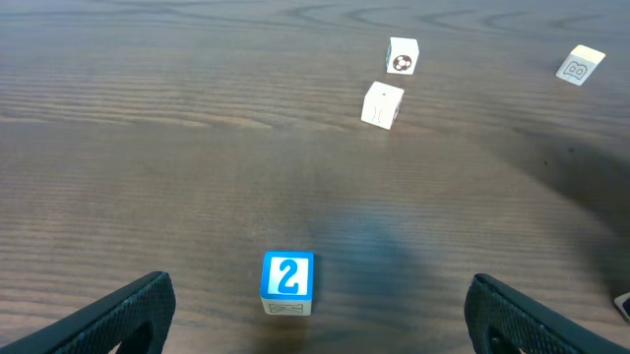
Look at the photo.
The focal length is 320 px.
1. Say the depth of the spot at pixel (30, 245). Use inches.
About 8.9 in
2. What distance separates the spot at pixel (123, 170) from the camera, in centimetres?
About 27.1 cm
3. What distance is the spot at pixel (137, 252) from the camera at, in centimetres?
About 22.6 cm
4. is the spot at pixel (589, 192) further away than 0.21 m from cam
Yep
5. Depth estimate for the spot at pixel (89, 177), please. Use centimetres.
About 26.6 cm
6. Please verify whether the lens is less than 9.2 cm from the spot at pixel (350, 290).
Nope
